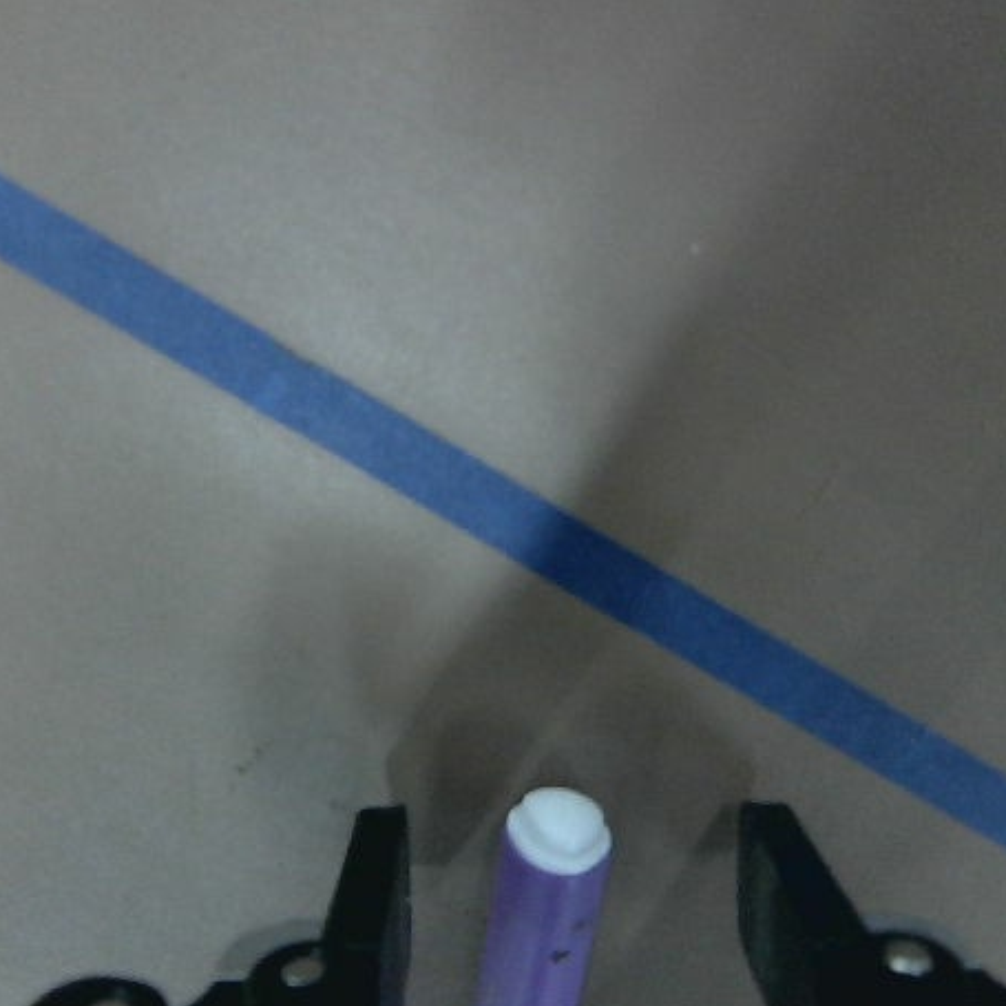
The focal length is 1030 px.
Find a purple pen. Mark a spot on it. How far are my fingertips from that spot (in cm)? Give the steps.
Where the fingertips would meet: pixel (571, 862), depth ≈ 16.0 cm
Purple pen: pixel (553, 872), depth ≈ 14.3 cm
Forward = object depth - fingertip depth = 14.3 - 16.0 = -1.7 cm
Right of the fingertips ≈ -0.4 cm
Down from the fingertips ≈ -0.5 cm
Total distance = √(forward² + right² + down²) = √((-1.7)² + (-0.4)² + (-0.5)²) = 1.8 cm
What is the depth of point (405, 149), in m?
0.128
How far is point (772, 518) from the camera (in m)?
0.140
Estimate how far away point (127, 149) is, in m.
0.129
